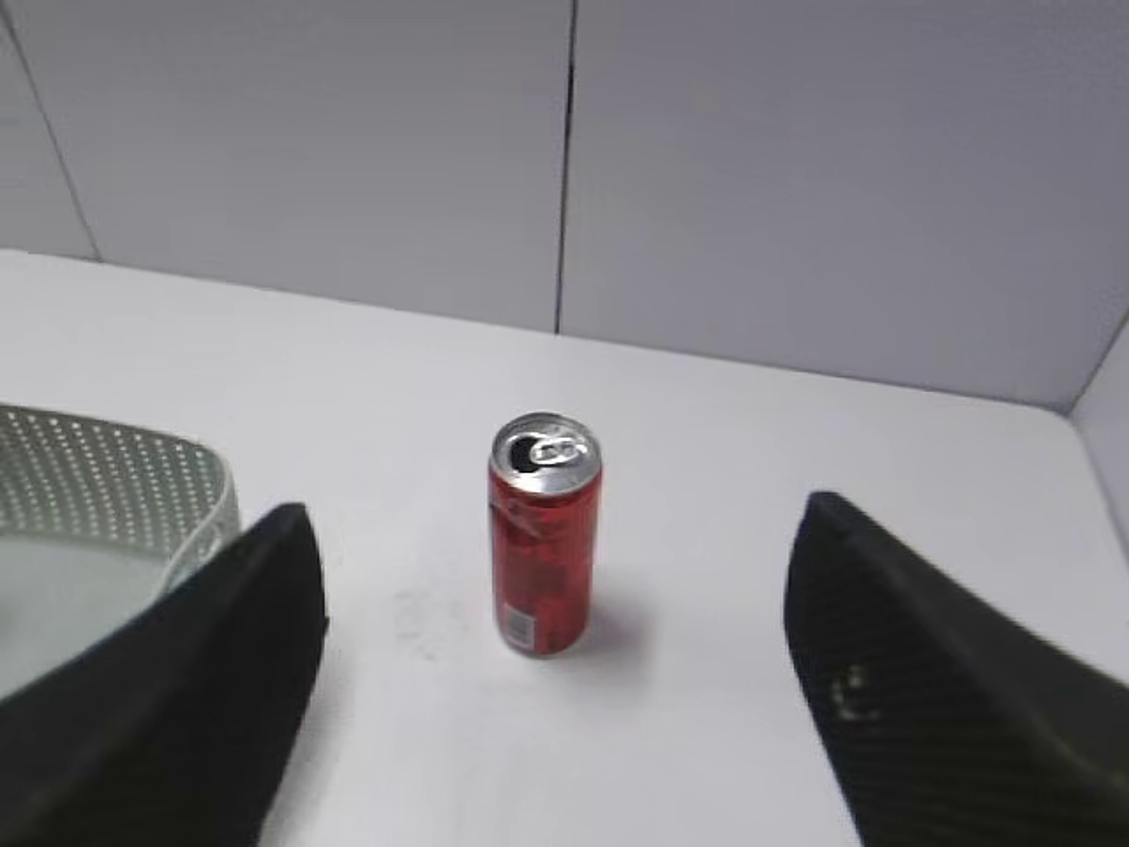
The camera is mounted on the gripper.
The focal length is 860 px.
Q: Is the width of the cola above 11 cm? (yes/no)
A: no
Q: Camera distance of the cola? Measure in centimeters.
A: 41.6
